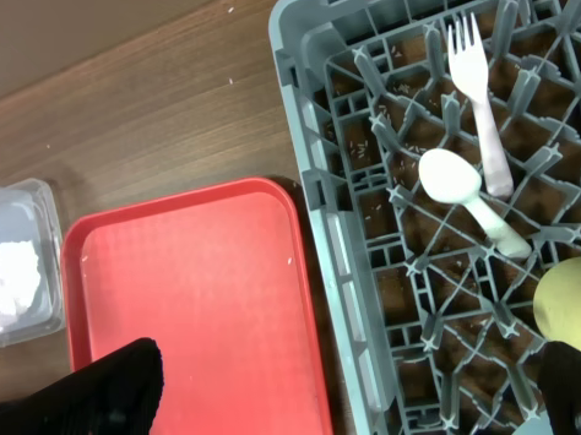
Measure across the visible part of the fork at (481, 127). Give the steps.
Real size ≈ 13.4 cm
Endpoints: (458, 19), (496, 196)
Size in pixels = √((496 − 458)² + (196 − 19)²) = 181 px
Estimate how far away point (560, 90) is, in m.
0.327
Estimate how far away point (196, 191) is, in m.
0.406
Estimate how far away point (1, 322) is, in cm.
46.5
